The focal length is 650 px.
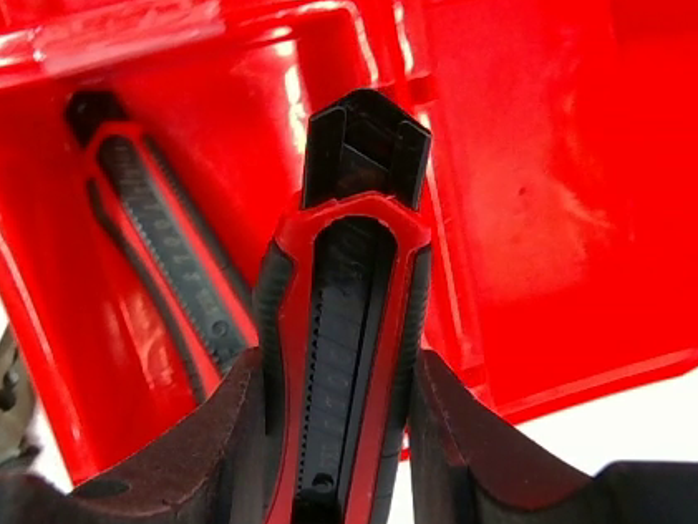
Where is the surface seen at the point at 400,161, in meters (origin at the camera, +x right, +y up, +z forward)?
(0.009, 0.018, 0.119)

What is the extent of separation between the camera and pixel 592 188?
0.898ft

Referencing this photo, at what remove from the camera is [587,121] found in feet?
0.871

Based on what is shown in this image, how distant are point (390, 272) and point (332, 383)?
2.6 centimetres

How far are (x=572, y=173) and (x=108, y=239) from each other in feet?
0.608

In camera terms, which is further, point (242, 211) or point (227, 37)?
point (242, 211)

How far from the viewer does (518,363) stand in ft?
0.880

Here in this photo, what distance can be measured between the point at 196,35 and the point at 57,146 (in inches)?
3.38

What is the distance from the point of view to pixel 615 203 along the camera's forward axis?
0.277 metres

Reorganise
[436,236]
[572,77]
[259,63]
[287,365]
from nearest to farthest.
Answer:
[287,365]
[436,236]
[259,63]
[572,77]

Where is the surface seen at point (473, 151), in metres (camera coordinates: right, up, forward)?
(0.050, 0.044, 0.261)

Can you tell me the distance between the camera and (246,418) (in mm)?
106

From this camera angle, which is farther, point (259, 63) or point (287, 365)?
point (259, 63)

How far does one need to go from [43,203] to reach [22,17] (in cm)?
7.1

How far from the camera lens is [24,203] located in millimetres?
183

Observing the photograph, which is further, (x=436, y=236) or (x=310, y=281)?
(x=436, y=236)

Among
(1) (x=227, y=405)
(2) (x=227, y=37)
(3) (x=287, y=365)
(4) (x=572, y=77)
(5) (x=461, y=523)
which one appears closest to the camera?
(5) (x=461, y=523)

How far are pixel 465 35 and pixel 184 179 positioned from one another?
0.391 ft

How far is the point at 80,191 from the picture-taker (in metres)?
0.227

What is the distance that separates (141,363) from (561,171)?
187mm

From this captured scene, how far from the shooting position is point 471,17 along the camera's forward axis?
0.247m

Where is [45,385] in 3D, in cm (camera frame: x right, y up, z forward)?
(-8.5, -3.5, 18.2)

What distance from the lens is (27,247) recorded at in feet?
0.578
